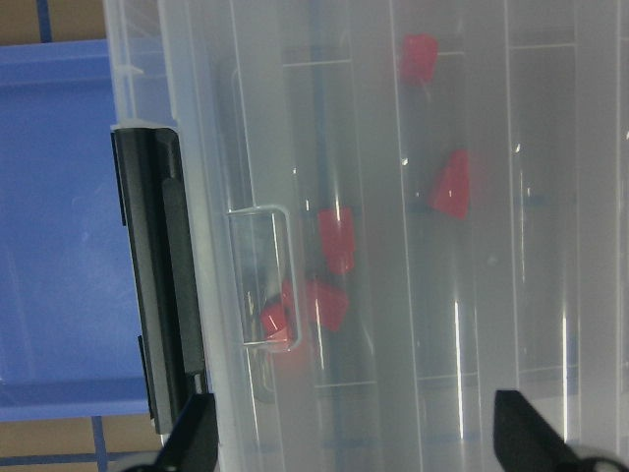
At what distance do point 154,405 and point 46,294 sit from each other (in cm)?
23.5

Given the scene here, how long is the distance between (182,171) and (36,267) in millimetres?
260

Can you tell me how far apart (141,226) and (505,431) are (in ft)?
0.672

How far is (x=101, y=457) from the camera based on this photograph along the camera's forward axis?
460 mm

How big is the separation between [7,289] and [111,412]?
0.504ft

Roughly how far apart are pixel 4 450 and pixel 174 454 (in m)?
0.476

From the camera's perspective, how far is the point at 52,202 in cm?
42.2

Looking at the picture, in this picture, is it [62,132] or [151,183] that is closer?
[151,183]

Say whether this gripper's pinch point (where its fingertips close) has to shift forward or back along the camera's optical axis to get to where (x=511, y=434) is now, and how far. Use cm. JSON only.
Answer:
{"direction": "back", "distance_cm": 2.8}

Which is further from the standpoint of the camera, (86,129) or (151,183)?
(86,129)

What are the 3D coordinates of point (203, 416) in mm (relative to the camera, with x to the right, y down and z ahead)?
(-33, 51, 131)

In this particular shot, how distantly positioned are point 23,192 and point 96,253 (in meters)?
0.086

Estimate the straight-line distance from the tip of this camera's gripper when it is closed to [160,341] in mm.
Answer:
148

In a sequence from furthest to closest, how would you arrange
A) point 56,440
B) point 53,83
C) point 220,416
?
point 56,440, point 53,83, point 220,416

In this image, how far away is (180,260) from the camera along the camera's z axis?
0.266 metres

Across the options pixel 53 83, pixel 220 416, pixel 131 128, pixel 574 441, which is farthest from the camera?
pixel 53 83

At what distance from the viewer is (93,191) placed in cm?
42.2

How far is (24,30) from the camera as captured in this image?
0.402 metres

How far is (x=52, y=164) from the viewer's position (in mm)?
418

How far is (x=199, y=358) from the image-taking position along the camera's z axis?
0.904 feet

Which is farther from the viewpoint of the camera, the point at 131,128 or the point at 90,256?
the point at 90,256

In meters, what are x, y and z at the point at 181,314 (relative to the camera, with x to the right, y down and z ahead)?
(-0.080, 0.045, 0.270)

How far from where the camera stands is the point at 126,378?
447 mm

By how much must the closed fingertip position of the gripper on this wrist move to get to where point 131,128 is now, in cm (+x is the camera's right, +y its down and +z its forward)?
(-11.3, -11.7, 8.7)

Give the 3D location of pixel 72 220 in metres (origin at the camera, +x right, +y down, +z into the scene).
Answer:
(-0.228, -0.016, 0.425)

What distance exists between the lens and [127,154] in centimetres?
24.9

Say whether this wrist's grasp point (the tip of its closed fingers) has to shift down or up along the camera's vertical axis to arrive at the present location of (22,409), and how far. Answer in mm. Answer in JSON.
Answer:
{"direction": "down", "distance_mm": 106}
